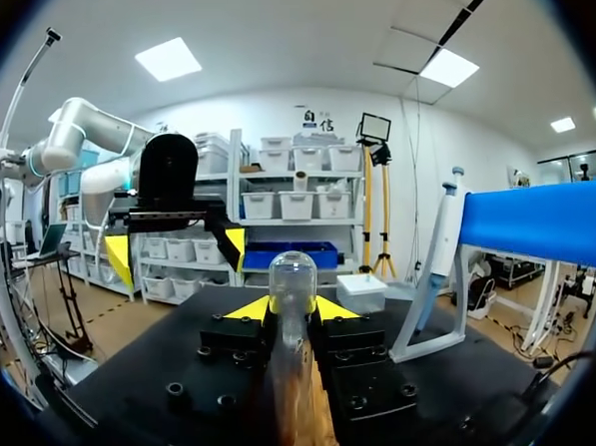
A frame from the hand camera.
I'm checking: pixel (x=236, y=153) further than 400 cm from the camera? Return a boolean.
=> False
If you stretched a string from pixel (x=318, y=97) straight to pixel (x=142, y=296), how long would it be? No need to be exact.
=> 334 cm
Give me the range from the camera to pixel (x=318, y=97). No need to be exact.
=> 228 cm
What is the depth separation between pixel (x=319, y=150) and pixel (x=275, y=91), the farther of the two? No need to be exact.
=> 47 cm
